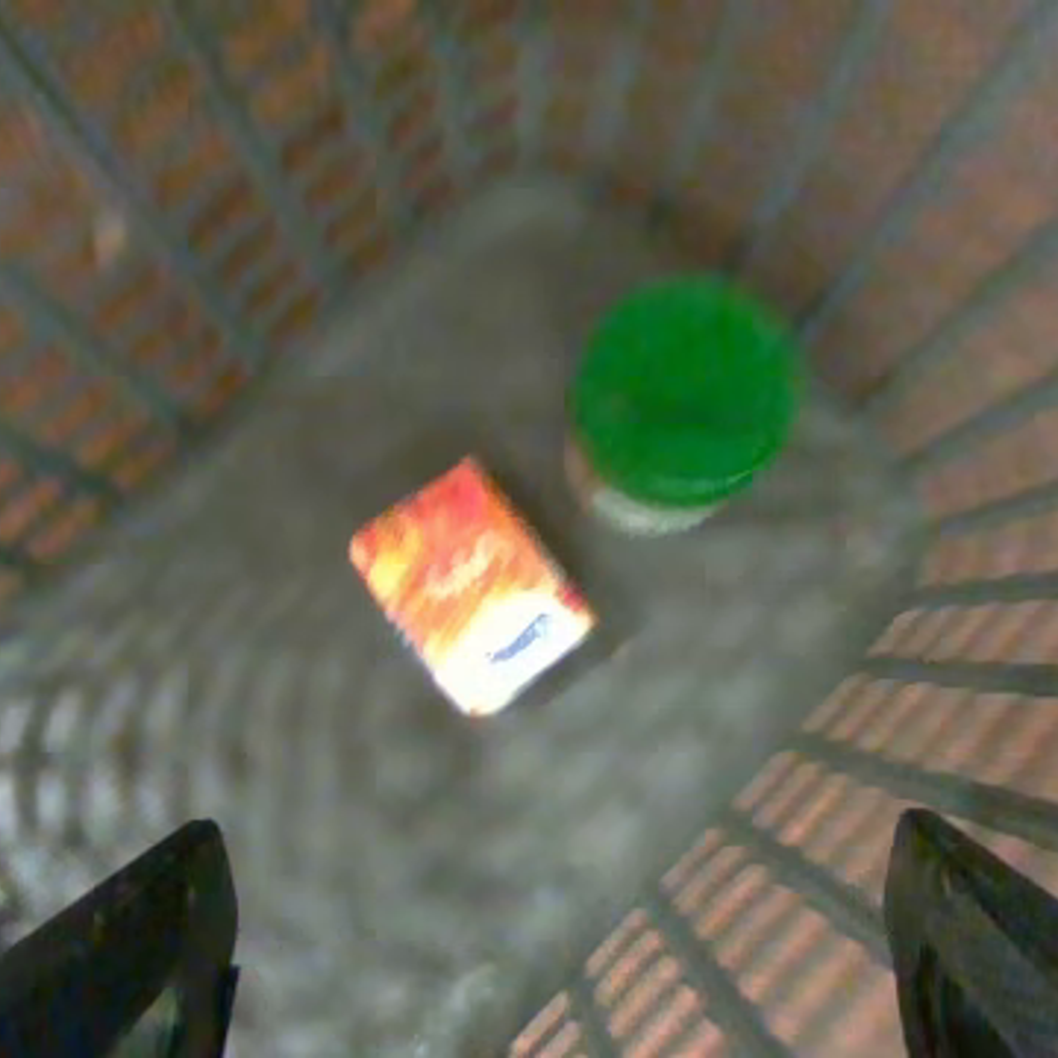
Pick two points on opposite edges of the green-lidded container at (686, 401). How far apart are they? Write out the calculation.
Physical size ≈ 6.3 cm
Edges: (587, 362), (773, 455)
Size in pixels = sqrt((773 - 587)^2 + (455 - 362)^2) = 208 px
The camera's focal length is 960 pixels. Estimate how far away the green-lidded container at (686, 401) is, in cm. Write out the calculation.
Depth = focal length * physical size / size in pixels = 960 * 6.3 / 208 = 29.1 cm
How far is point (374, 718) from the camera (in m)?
0.347
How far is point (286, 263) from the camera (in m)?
0.313
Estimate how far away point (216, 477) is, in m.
0.362
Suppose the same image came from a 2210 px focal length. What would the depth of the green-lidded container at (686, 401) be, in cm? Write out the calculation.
Depth = focal length * physical size / size in pixels = 2210 * 6.3 / 208 = 66.9 cm
